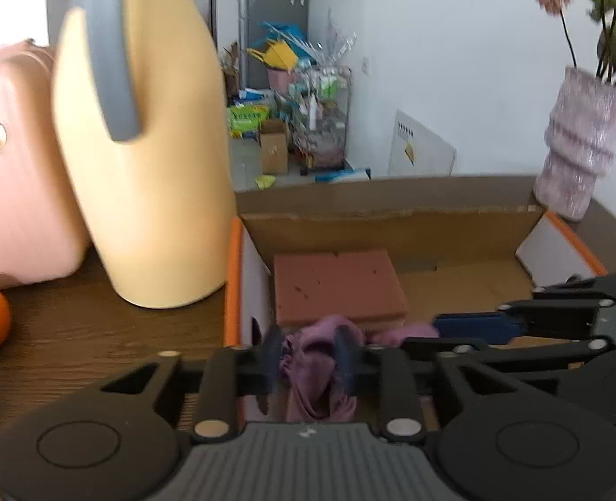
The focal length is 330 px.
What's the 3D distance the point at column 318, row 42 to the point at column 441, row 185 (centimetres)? approx 221.9 centimetres
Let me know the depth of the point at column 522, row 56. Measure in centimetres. 62.6 centimetres from the camera.
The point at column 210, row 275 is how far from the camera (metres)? Close to 0.274 metres.
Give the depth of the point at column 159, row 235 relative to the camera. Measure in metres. About 0.226 metres from the camera.
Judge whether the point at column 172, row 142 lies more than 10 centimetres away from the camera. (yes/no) yes
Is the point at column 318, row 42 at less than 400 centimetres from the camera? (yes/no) yes
